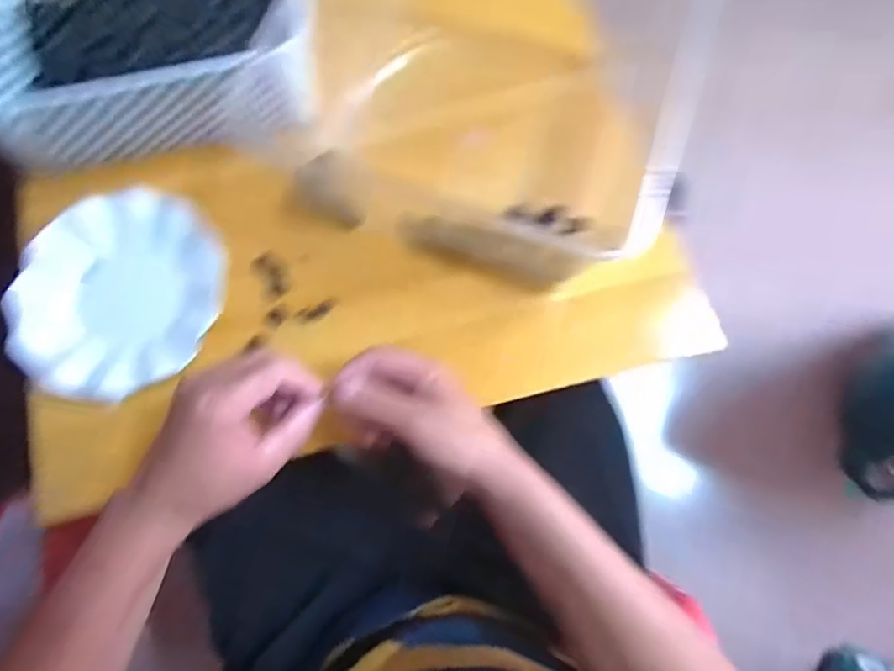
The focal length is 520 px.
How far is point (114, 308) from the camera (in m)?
0.461
